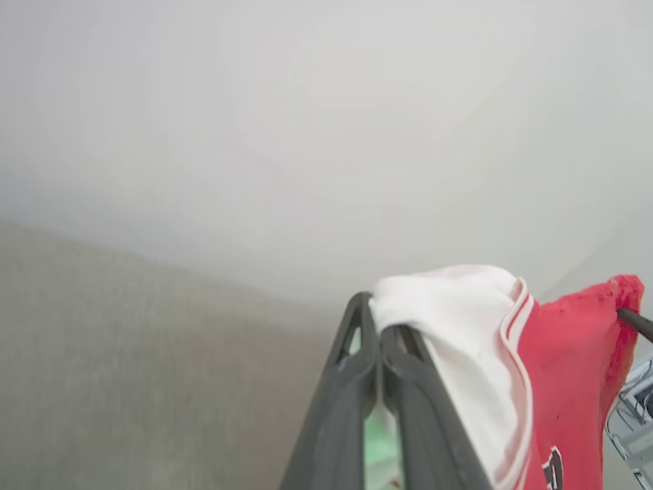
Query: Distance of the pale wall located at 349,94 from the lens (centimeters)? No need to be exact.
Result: 34
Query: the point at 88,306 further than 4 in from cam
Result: yes
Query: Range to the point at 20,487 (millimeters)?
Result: 164
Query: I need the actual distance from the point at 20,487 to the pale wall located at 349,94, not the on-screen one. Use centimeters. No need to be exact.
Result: 33
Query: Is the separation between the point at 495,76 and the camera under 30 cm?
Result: no
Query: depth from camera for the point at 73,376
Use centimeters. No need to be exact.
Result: 21
